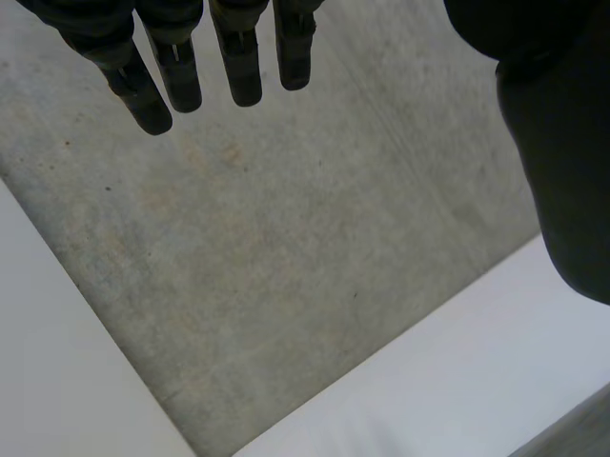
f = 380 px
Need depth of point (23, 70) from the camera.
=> 57.9 cm.
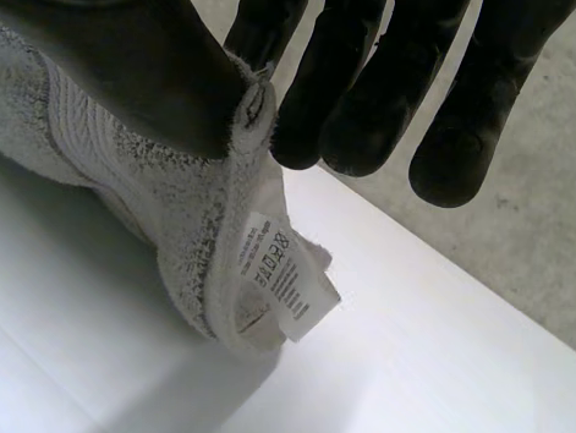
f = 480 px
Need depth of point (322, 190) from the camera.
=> 63.6 cm.
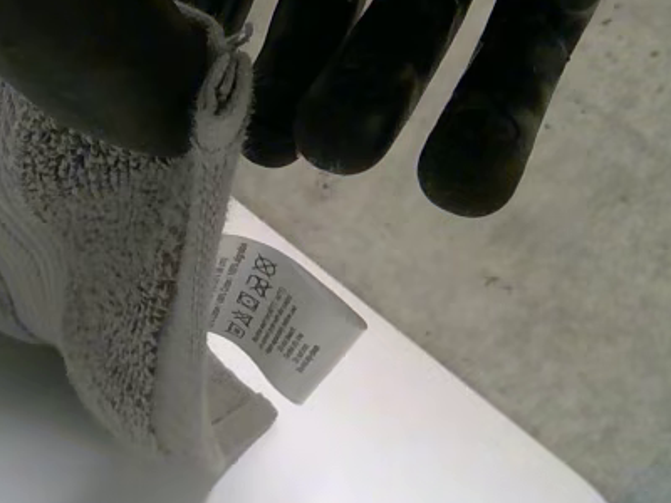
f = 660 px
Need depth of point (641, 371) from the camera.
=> 68.6 cm.
